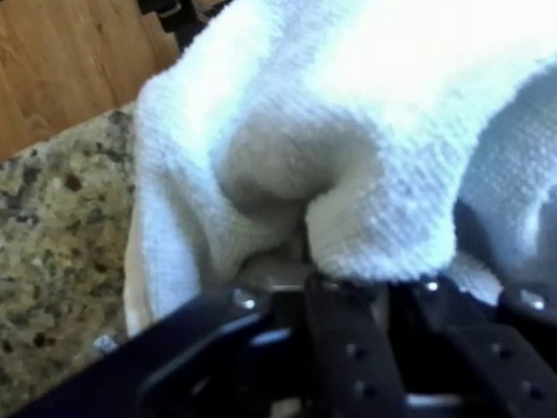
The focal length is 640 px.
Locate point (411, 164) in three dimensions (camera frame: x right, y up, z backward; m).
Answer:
(0.025, 0.009, -0.124)

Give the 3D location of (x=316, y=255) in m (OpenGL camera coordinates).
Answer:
(0.008, -0.010, -0.135)

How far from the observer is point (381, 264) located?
0.417ft

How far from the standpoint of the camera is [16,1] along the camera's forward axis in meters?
1.18

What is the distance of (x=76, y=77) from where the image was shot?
1.19 meters

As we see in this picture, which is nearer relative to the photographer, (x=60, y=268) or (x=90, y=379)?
(x=90, y=379)

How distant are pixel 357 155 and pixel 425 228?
1.9cm

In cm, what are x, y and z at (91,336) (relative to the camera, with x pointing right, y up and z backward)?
(-8.1, -5.5, -27.3)

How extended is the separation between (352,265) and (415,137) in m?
0.03

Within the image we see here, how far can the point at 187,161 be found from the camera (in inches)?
5.75

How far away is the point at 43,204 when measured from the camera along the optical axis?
0.27 m

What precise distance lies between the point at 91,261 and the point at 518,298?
0.19 metres

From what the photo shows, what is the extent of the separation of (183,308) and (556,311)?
0.222 feet

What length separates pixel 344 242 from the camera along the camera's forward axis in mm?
129

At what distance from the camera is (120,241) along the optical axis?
0.27m

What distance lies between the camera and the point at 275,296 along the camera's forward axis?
13.1 centimetres

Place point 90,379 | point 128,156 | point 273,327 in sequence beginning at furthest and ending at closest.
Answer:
point 128,156
point 273,327
point 90,379

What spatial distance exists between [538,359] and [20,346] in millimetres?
239

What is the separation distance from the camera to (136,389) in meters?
0.10

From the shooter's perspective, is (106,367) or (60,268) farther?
(60,268)

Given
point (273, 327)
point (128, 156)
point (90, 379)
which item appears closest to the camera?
point (90, 379)

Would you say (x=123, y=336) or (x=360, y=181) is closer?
(x=360, y=181)
